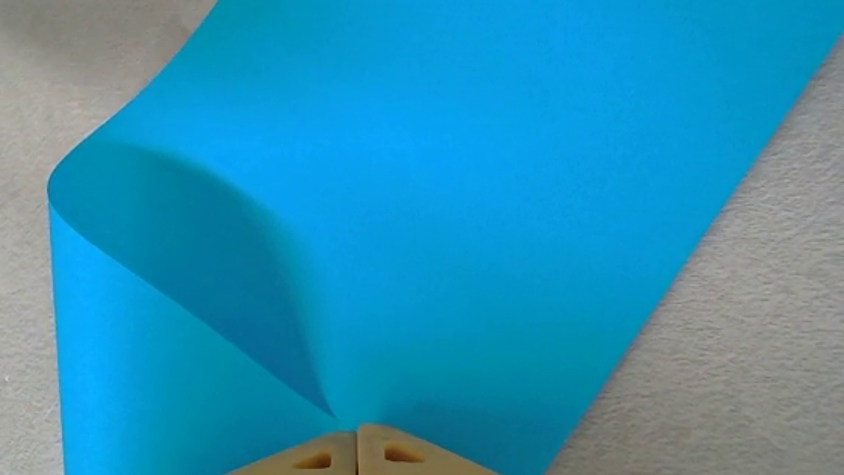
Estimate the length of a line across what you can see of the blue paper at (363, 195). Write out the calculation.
Physical span ≈ 10.0 cm
Edge pixels: (169, 64), (614, 365)
Apparent span = sqrt((614 - 169)^2 + (365 - 64)^2) = 537 px
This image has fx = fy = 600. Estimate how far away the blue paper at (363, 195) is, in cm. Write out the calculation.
Distance from the camera = focal length * physical span / apparent span = 600 * 10.0 / 537 = 11.2 cm
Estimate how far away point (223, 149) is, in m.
0.11
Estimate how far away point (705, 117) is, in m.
0.09
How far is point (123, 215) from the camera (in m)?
0.12
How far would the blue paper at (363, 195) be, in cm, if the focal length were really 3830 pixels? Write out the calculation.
Distance from the camera = focal length * physical span / apparent span = 3830 * 10.0 / 537 = 71.3 cm
